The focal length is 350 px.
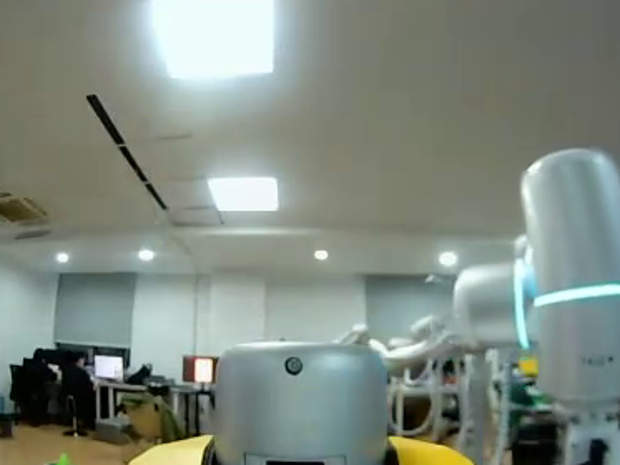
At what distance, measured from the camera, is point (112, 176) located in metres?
2.731

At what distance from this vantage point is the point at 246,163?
2776 mm

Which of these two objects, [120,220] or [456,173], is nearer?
[456,173]

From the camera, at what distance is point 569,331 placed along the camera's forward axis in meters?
0.189

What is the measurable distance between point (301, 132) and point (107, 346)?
415.7 centimetres

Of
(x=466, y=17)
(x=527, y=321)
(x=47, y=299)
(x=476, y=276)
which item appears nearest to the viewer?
(x=527, y=321)

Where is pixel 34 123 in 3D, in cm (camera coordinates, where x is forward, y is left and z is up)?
(187.2, 194.6, 88.5)

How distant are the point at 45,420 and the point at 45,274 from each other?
2327 mm

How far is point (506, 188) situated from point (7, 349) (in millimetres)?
6444

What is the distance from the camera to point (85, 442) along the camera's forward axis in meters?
2.954

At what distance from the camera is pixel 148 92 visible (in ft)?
6.221

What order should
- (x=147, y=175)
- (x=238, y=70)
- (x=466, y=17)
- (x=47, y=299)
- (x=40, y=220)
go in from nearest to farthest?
1. (x=466, y=17)
2. (x=238, y=70)
3. (x=147, y=175)
4. (x=40, y=220)
5. (x=47, y=299)

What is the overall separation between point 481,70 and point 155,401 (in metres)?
3.765

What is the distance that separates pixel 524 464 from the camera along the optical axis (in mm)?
192

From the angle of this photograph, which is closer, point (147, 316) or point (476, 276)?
point (476, 276)

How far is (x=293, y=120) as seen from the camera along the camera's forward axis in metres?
2.308

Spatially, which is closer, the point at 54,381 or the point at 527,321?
the point at 527,321

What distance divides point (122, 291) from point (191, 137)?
333.2 centimetres

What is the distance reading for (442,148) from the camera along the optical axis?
2563mm

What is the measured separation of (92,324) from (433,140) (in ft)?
16.439

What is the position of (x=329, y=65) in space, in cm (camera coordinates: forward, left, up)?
(185.0, -11.2, 96.1)

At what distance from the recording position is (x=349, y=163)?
281.8cm

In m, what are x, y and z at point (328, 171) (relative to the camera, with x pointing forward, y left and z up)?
(2.921, -0.152, 0.511)
